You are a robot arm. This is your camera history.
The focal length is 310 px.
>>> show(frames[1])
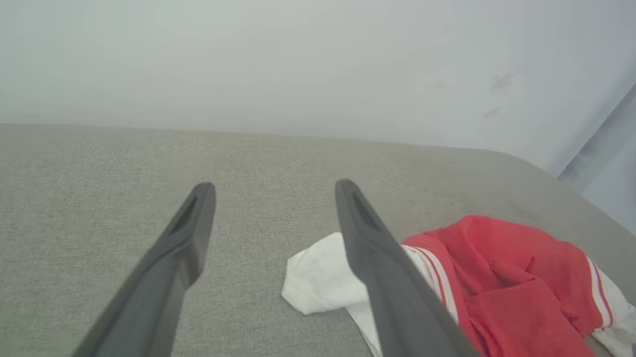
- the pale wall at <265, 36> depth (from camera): 541 mm
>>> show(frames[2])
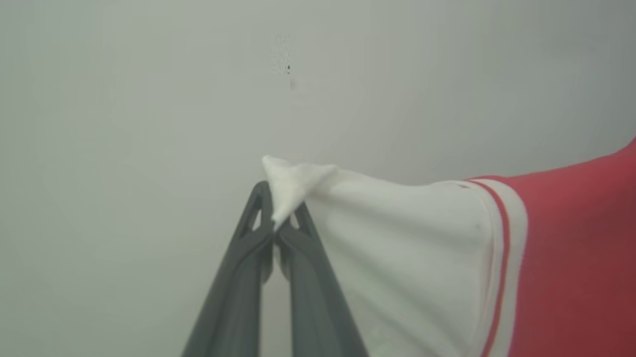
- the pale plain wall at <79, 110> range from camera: 384 mm
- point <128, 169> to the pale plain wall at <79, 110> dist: 104 mm
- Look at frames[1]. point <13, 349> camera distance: 164 mm
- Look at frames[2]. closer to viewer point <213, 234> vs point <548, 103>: Point <213, 234>
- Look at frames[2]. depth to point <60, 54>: 386 mm
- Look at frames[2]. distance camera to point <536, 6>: 620 mm
